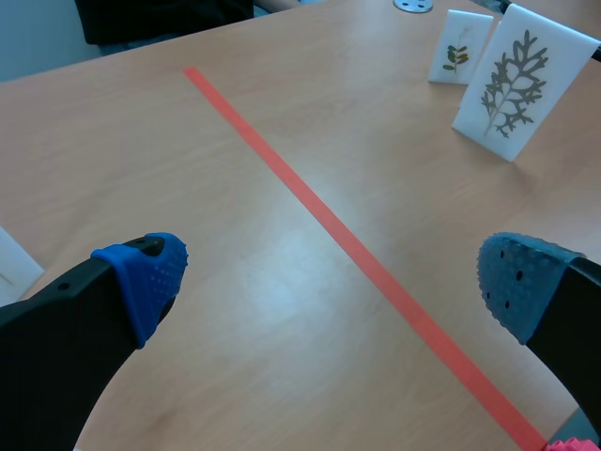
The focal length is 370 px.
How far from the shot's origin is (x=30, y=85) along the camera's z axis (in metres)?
0.466

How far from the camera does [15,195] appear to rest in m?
0.368

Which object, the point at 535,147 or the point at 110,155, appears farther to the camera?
the point at 535,147

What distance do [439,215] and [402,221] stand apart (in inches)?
1.60

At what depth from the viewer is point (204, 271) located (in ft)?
1.087

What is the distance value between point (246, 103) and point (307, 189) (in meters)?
0.156

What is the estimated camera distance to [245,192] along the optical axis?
0.383 metres

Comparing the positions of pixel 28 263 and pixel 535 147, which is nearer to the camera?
pixel 28 263

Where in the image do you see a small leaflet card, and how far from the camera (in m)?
(460, 48), 0.493 m

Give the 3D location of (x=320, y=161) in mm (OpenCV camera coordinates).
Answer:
(19, -79, 412)

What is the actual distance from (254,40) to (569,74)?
1.312ft

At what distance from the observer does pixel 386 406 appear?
275 millimetres

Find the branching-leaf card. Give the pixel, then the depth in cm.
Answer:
(521, 79), 37.4 cm

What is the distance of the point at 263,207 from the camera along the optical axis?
0.373m

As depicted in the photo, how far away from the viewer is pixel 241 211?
0.369 meters

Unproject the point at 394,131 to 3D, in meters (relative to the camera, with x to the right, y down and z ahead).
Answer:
(0.110, -0.122, 0.445)

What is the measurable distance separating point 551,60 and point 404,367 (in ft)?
1.042

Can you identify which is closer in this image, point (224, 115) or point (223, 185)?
point (223, 185)

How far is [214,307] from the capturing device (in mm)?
312
